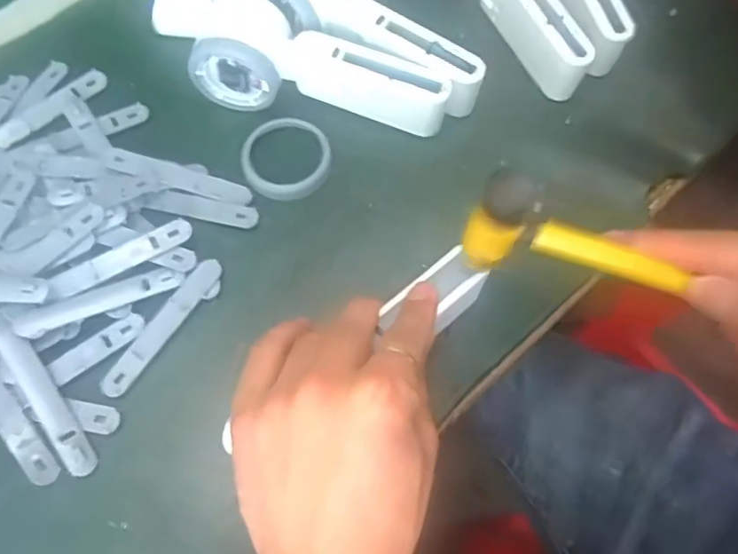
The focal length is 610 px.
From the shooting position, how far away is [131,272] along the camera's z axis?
0.36 metres

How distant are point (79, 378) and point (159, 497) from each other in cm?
8.1

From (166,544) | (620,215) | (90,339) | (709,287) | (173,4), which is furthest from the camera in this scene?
(173,4)

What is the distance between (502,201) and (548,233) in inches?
4.48

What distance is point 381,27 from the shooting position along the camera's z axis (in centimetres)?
39.2

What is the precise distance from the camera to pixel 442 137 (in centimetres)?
40.9

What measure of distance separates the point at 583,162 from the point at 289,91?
201mm

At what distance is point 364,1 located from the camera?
1.297 ft

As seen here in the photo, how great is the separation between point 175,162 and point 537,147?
0.24 metres

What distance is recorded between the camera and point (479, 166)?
40.0 cm

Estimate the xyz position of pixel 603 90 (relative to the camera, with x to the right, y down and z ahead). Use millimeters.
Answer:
(162, -129, 422)

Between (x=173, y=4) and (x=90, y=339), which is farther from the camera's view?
(x=173, y=4)

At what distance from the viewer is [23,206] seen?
1.190 feet

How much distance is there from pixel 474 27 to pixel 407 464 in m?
0.33

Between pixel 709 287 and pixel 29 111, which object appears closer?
pixel 709 287

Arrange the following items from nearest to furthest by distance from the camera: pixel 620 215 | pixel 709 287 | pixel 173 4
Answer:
pixel 709 287
pixel 620 215
pixel 173 4

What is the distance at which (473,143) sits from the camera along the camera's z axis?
1.343ft

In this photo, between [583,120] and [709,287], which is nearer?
[709,287]

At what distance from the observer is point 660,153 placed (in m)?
0.40

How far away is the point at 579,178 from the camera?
0.40 metres

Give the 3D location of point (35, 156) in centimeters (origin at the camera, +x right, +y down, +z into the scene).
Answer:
(-20.9, -7.5, 37.8)

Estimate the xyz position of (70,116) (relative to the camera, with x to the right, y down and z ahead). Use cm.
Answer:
(-20.0, -10.7, 40.4)

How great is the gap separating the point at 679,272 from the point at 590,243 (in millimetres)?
41
